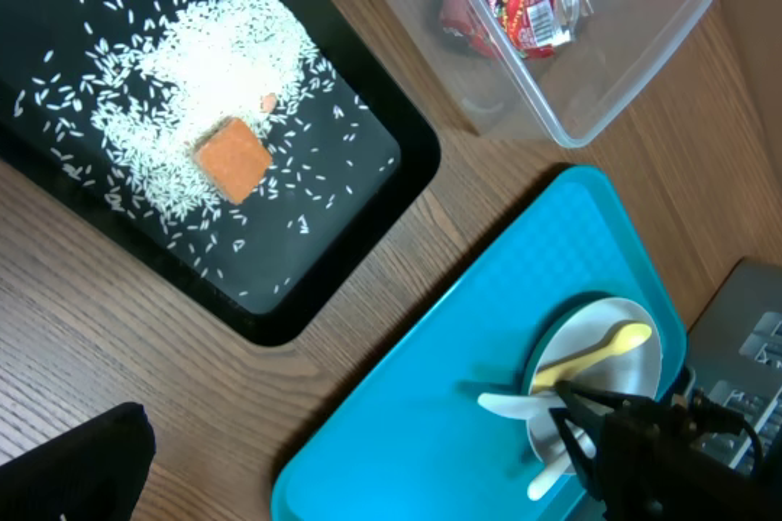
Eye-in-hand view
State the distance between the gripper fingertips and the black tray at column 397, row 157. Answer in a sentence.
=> The separation between the fingertips and the black tray at column 397, row 157 measures 11in.
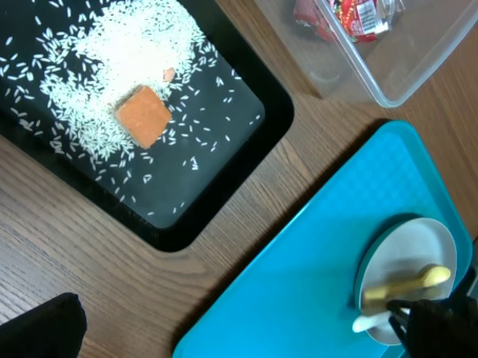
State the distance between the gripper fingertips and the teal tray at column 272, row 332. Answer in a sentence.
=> The separation between the fingertips and the teal tray at column 272, row 332 measures 14in.
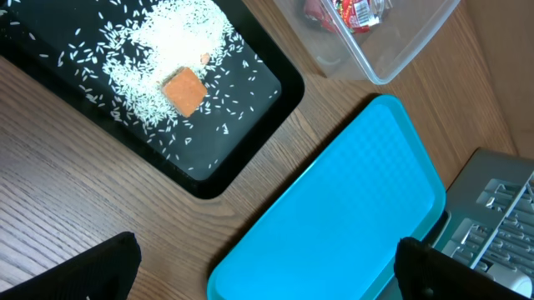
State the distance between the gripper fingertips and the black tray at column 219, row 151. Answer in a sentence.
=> The separation between the fingertips and the black tray at column 219, row 151 measures 10in.
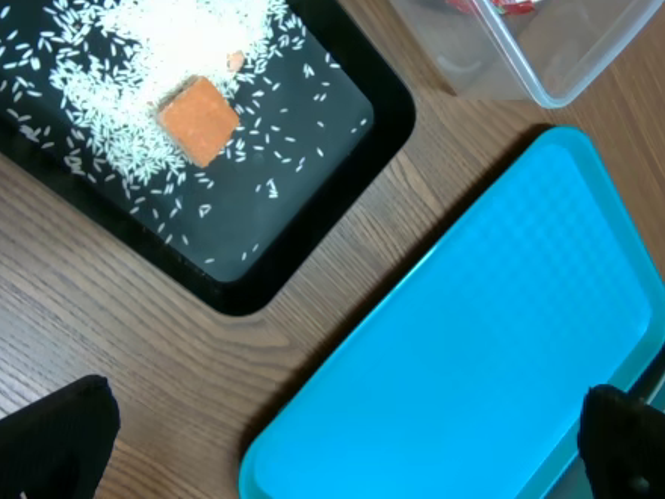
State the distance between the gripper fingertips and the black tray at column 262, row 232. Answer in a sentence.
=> The separation between the fingertips and the black tray at column 262, row 232 measures 10in.
